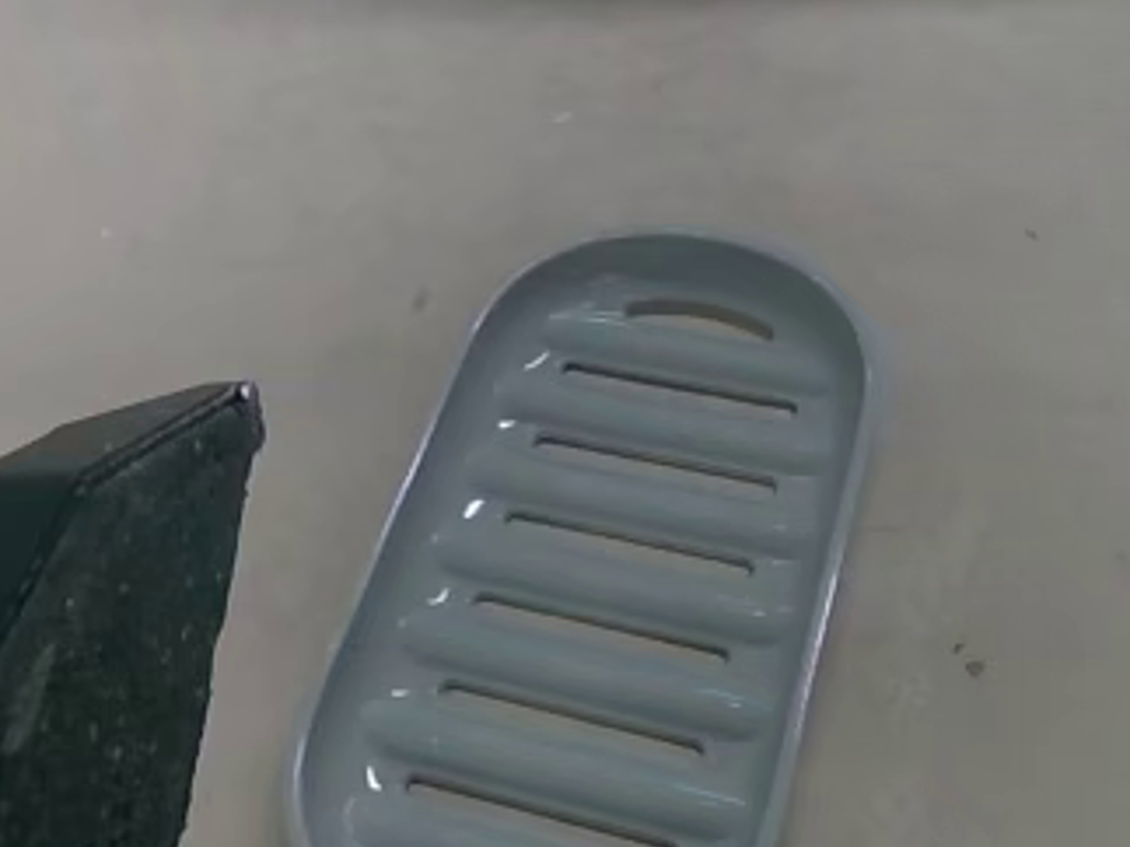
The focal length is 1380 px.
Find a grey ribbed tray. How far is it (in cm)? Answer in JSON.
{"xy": [540, 771], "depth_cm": 15.6}
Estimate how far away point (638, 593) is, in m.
0.172
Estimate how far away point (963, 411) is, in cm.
18.2
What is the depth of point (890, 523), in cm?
17.6
